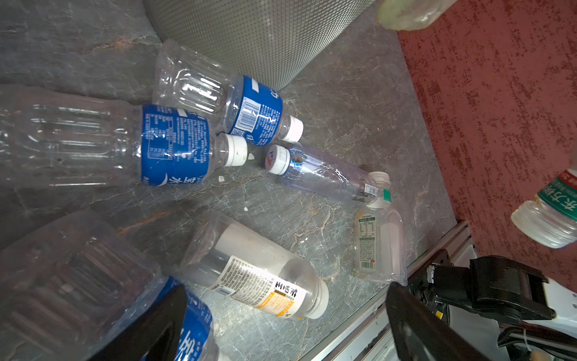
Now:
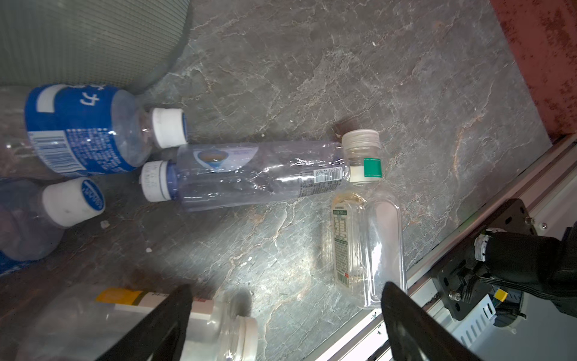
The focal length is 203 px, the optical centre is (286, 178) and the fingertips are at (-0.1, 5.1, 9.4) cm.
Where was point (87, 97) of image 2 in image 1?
[273, 92]
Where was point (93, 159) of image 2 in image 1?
[262, 128]
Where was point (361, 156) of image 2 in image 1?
[379, 187]
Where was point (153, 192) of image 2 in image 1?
[280, 164]
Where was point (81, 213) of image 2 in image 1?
[241, 158]
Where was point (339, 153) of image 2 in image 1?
[373, 180]
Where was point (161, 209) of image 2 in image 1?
[258, 182]
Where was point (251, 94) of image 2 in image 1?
[317, 129]
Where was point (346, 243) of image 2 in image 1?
[373, 238]
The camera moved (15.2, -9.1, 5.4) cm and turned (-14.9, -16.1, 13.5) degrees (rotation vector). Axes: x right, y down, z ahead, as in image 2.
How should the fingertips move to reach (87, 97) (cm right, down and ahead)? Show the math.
Same point in image 1: (273, 92)
Lens distortion: small
Corrected for the turn = (273, 92) rotated by (14.9, 16.1, -13.5) degrees = (303, 19)
Shift in x = 303 - 87 = 216 px
Pixels from centre = 303 - 286 = 17 px
Depth = (focal length · move right - pixels from centre · move ahead) / shift = (203 · 15.2 - 17 · 5.4) / 216 = (3085.6 - 91.8) / 216 = 2993.8 / 216 = 13.9 cm
Right of the camera ≈ -13.6 cm
Down from the camera ≈ -5.3 cm
Offset = (right, down, depth) - fingertips = (-13.6, -5.3, 13.9) - (-0.1, 5.1, 9.4) = (-13.5, -10.4, 4.5) cm
Between the fingers? no
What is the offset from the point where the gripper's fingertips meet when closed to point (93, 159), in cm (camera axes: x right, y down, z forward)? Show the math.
Same point in image 1: (262, 128)
Lens distortion: small
Corrected for the turn = (262, 128) rotated by (14.9, 16.1, -13.5) degrees = (301, 68)
Shift in x = 301 - 93 = 208 px
Pixels from centre = 301 - 286 = 15 px
Depth = (focal length · move right - pixels from centre · move ahead) / shift = (203 · 15.2 - 15 · 5.4) / 208 = (3085.6 - 81) / 208 = 3004.6 / 208 = 14.4 cm
Right of the camera = (x - centre x) · depth / focal length = (93 - 286) · 14.4 / 203 = -13.7 cm
Down from the camera = (y - centre y) · depth / focal length = (159 - 178) · 14.4 / 203 = -1.3 cm
Offset = (right, down, depth) - fingertips = (-13.7, -1.3, 14.4) - (-0.1, 5.1, 9.4) = (-13.6, -6.4, 5.0) cm
Between the fingers? no
